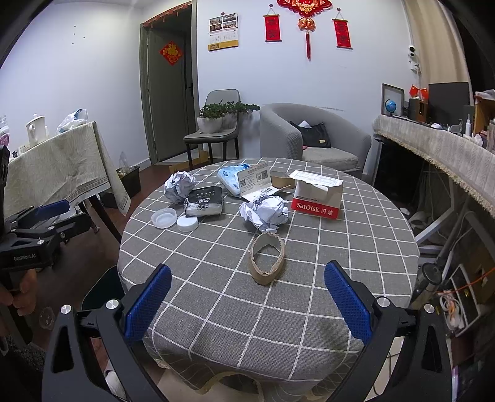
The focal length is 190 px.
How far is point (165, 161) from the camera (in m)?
2.410
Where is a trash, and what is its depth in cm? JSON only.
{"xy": [267, 212], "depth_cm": 22.8}
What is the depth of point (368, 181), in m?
1.428
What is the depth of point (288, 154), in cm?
96.4
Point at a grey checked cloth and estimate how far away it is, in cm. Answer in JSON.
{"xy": [282, 334], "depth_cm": 12.8}
